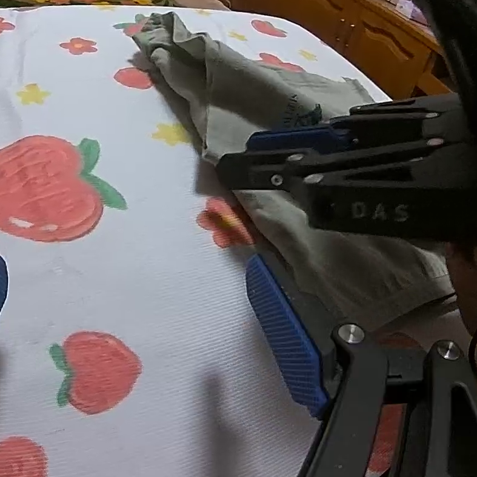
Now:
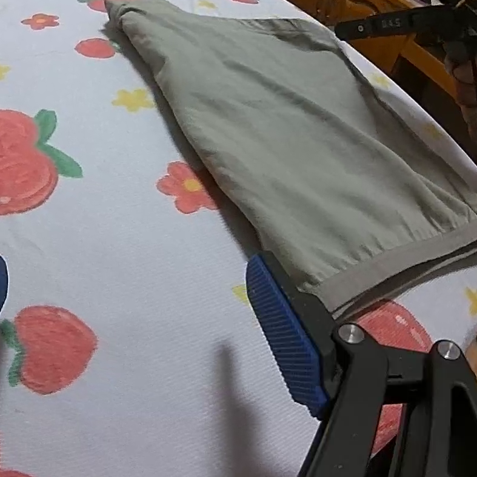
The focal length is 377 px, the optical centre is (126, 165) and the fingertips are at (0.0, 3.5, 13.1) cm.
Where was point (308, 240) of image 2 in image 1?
[333, 276]
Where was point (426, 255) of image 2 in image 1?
[437, 293]
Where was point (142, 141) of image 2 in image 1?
[181, 176]
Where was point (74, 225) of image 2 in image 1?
[116, 254]
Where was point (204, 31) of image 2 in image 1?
[238, 69]
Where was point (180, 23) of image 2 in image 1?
[216, 59]
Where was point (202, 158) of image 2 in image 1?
[238, 196]
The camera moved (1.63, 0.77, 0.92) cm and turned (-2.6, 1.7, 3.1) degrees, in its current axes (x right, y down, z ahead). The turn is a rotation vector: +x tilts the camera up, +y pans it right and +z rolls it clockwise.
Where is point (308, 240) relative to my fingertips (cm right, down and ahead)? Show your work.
Match in image 1: (333, 276)
Lens distortion: too large to triangulate
Estimated depth ≈ 15.9 cm
Right of the camera ≈ 8.6 cm
Down from the camera ≈ 3.5 cm
From the fingertips = (right, down, depth) − fingertips = (8.6, 3.5, 15.9) − (0.0, 3.5, 13.1) = (8.6, 0.0, 2.8) cm
Between the fingers? no
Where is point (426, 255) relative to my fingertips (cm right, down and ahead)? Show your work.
Match in image 1: (437, 293)
Lens distortion: too large to triangulate
Estimated depth ≈ 15.5 cm
Right of the camera ≈ 16.7 cm
Down from the camera ≈ 5.0 cm
From the fingertips = (right, down, depth) − fingertips = (16.7, 5.0, 15.5) − (0.0, 3.5, 13.1) = (16.7, 1.5, 2.4) cm
Between the fingers? no
